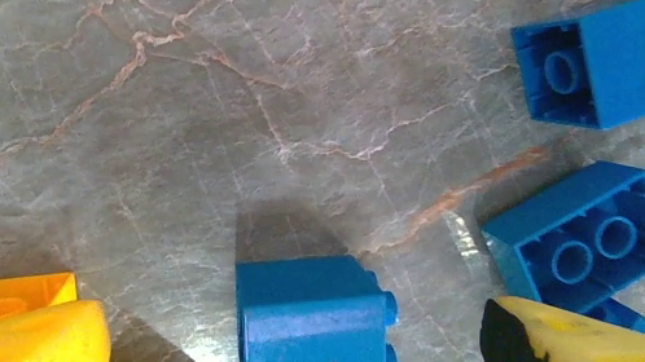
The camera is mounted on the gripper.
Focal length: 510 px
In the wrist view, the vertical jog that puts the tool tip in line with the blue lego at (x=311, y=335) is 3 cm down.
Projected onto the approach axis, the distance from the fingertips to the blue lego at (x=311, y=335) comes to 3 cm.
